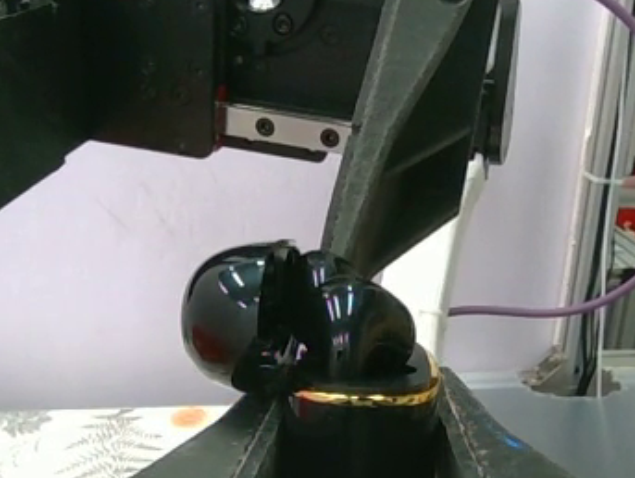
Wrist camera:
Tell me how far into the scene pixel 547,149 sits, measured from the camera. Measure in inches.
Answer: Looks like 29.8 in.
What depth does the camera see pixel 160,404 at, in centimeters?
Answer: Pixel 160,404 sits about 82.2 cm away.
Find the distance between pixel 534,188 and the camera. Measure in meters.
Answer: 0.769 m from the camera.
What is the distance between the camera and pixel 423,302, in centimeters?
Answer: Its depth is about 51.2 cm.
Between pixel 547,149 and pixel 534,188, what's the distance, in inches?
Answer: Around 1.7 in, point to point.
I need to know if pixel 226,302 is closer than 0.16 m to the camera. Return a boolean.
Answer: true
